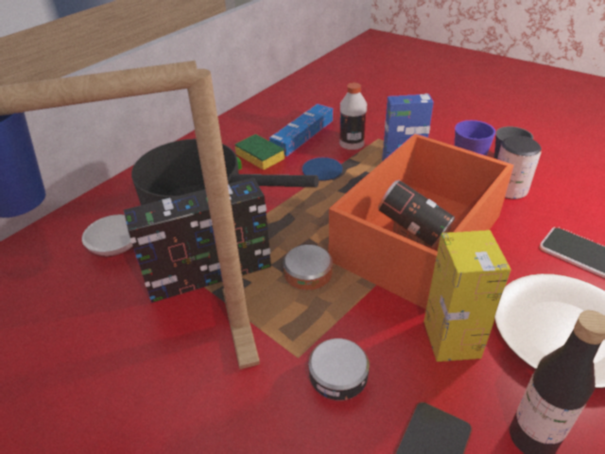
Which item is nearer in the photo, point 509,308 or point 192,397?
point 192,397

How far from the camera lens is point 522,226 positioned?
97.4 centimetres

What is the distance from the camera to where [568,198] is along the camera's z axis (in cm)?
103.7

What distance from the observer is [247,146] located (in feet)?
3.859

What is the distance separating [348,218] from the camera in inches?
32.34

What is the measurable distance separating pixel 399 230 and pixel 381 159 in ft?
0.884

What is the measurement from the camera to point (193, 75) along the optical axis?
52.3cm

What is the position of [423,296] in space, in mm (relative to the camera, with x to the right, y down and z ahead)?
(193, 111, 811)

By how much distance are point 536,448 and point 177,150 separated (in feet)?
2.669

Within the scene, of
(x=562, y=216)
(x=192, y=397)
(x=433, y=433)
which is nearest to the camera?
(x=433, y=433)

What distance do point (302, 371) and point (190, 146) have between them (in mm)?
537

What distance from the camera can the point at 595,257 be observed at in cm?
89.1

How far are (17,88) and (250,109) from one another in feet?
3.011

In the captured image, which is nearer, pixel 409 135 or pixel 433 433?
pixel 433 433

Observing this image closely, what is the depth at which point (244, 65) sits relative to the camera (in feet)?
4.487

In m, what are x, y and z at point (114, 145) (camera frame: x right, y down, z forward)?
(-0.416, -0.181, 1.120)

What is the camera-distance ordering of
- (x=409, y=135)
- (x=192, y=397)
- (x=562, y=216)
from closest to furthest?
(x=192, y=397) < (x=562, y=216) < (x=409, y=135)

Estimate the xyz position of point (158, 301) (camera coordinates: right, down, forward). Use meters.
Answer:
(-0.243, 0.125, 0.853)

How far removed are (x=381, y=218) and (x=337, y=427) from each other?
445mm

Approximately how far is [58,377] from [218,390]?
0.793 ft

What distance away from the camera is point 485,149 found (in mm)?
1030

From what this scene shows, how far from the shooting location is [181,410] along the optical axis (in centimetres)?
69.7

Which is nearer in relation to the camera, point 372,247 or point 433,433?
point 433,433
